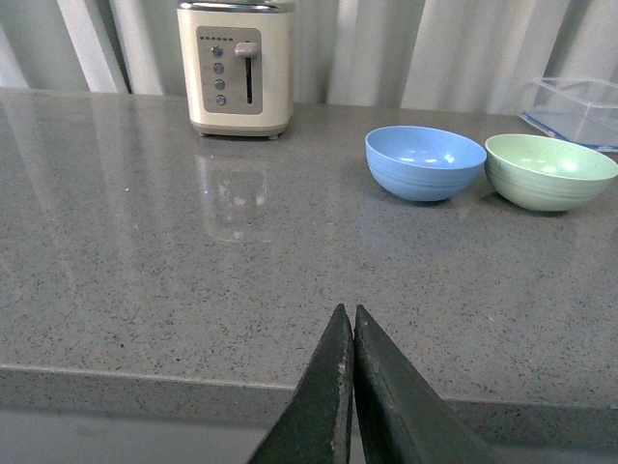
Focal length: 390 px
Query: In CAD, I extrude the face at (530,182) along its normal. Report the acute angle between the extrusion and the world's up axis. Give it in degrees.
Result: 76
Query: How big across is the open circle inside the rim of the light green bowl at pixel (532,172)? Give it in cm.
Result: 12.5
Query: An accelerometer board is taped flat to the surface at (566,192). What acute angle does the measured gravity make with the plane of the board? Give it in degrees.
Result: 14
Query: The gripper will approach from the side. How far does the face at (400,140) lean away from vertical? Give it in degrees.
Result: 26
